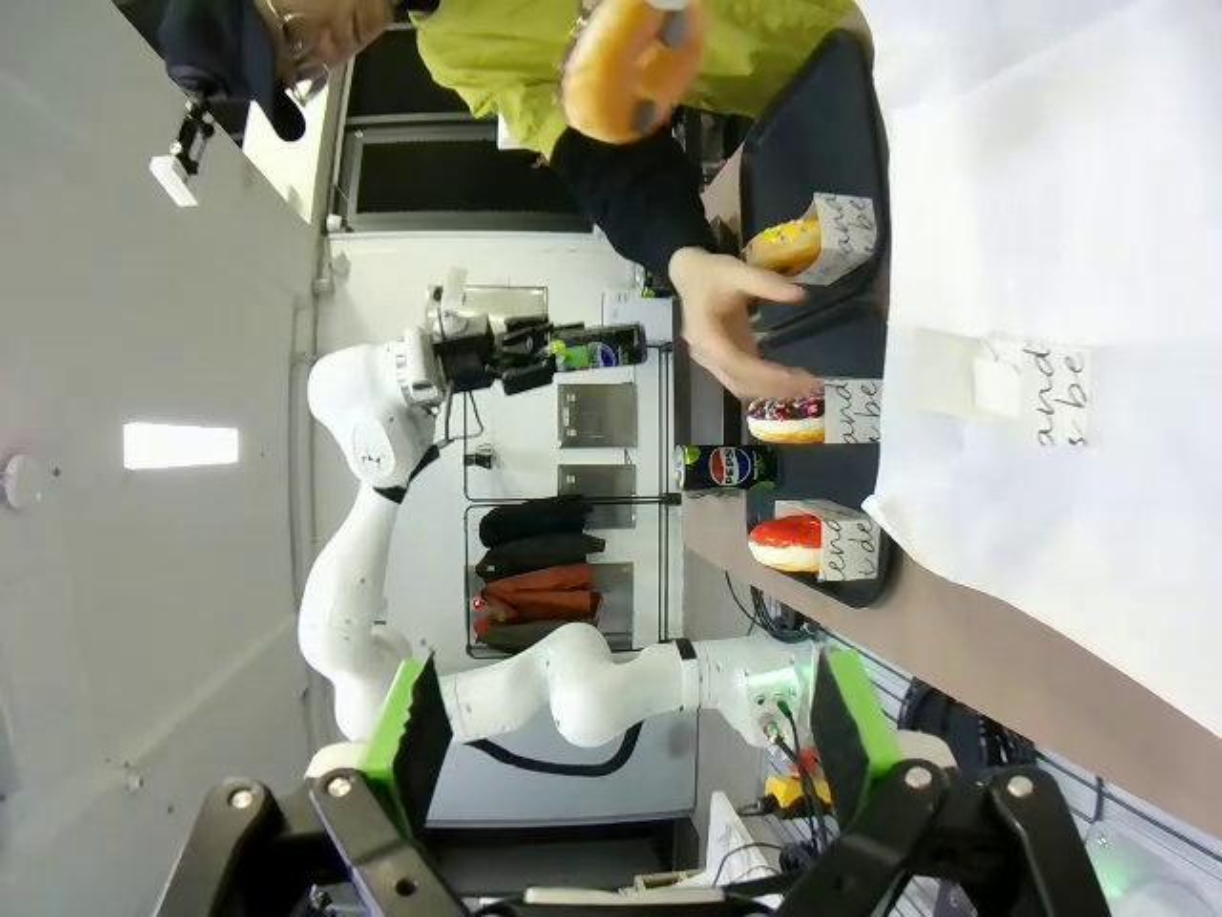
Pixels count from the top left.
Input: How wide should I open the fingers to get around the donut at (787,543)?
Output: ~4.5 centimeters
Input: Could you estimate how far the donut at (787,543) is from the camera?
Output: ~56.1 centimeters
